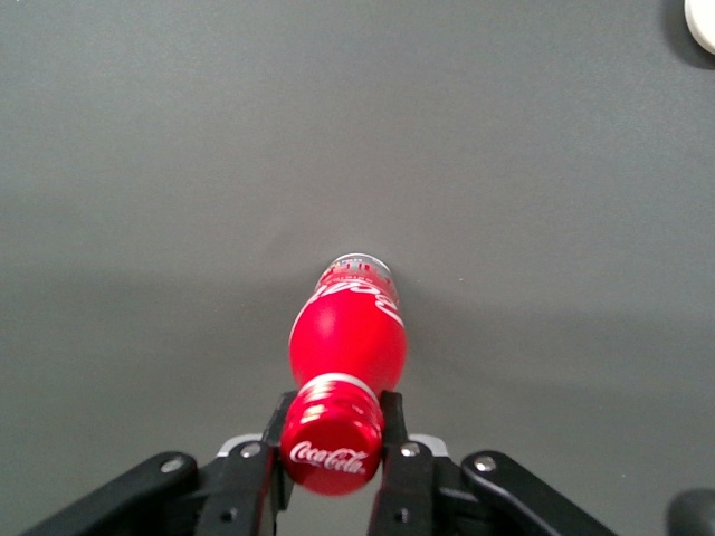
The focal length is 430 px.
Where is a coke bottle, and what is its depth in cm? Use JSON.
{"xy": [349, 341], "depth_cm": 16.1}
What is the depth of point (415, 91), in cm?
27.4
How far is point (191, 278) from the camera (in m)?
0.30
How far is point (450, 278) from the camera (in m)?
0.29
